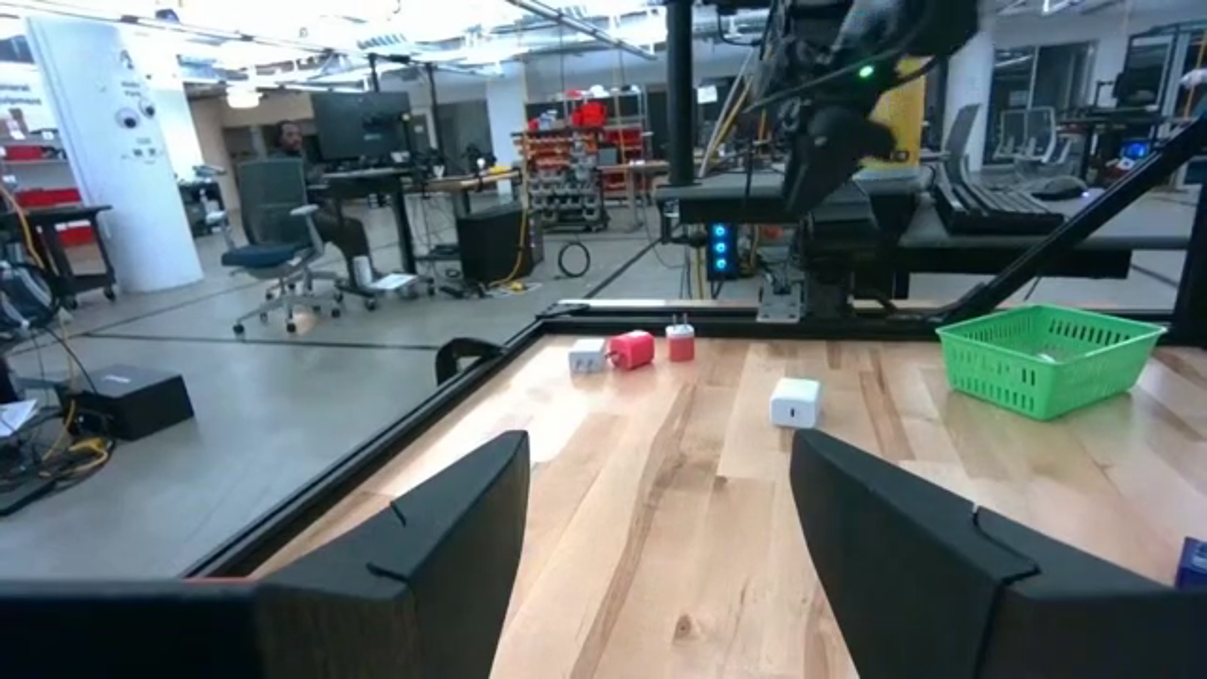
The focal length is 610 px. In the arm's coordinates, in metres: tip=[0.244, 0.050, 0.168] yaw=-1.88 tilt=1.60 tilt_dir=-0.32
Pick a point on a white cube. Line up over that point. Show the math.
White cube: at (798, 393)
Going straight down, the gripper lands: below the image
Error right in the image ≈ 0.139 m
Error up in the image ≈ 0.384 m
Image right, in the arm's axes = (cos(yaw), sin(yaw)) = (cos(-1.88), sin(-1.88)) = (-0.304, -0.953)
Image up, in the arm's axes = (-sin(yaw), cos(yaw)) = (0.953, -0.304)
Move = error right × image right + error up × image up = 0.139 × (-0.304, -0.953) + 0.384 × (0.953, -0.304) = (0.324, -0.249) m
Goal = tip + move = (0.244, 0.050) + (0.324, -0.249) = (0.568, -0.199) m
Length of the move = √(0.324² + (-0.249)²) = 0.409 m
Already lined up (within 0.02 m)? 0.409 ≥ 0.02, so no
